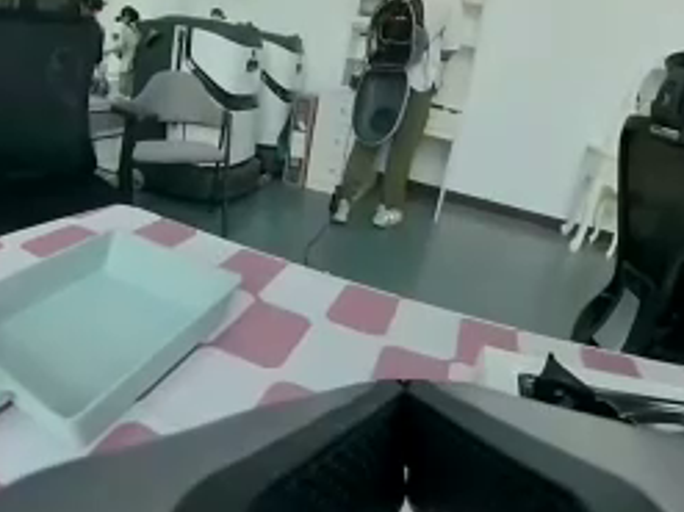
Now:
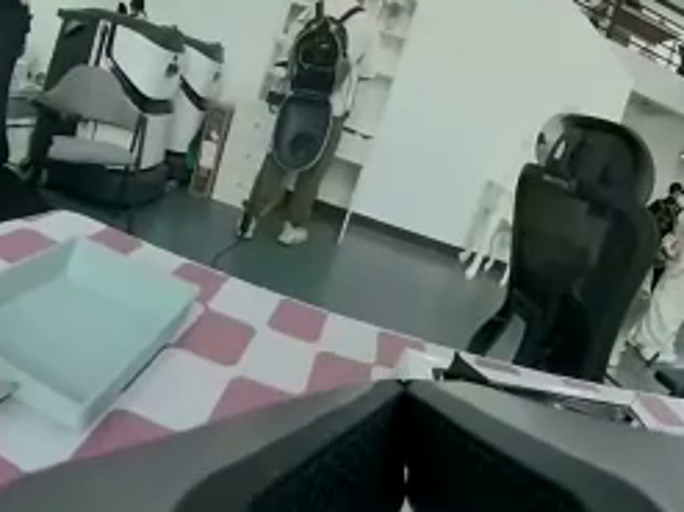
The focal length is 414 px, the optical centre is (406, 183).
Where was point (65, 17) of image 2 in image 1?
[142, 28]
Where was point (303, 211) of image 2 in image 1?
[396, 192]
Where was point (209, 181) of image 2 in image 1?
[301, 170]
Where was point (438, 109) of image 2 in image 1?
[527, 75]
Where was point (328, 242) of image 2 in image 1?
[424, 222]
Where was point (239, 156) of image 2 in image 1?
[328, 142]
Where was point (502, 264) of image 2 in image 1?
[608, 234]
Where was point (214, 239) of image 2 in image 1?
[307, 227]
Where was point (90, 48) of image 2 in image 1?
[169, 54]
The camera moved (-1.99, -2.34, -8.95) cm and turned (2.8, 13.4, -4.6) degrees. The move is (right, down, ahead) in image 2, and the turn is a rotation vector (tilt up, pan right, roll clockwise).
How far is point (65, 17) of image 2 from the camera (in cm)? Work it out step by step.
Match in image 1: (142, 28)
Lens distortion: too large to triangulate
Estimated depth ≈ 178.5 cm
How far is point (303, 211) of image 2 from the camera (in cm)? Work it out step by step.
Match in image 1: (396, 192)
Lens distortion: small
Corrected for the turn = (396, 192) rotated by (-2.8, -13.4, 4.6) degrees = (295, 208)
Disparity in x = 295 - 303 = -8 px, too small to triangulate
Estimated depth ≈ 253.9 cm
